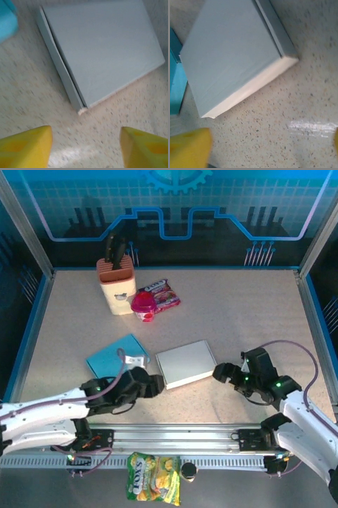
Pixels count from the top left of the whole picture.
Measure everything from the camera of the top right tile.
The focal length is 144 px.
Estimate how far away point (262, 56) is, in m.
0.14
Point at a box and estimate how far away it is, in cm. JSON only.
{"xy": [230, 55], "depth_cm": 16.9}
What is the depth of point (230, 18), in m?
0.16
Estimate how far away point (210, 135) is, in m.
0.09
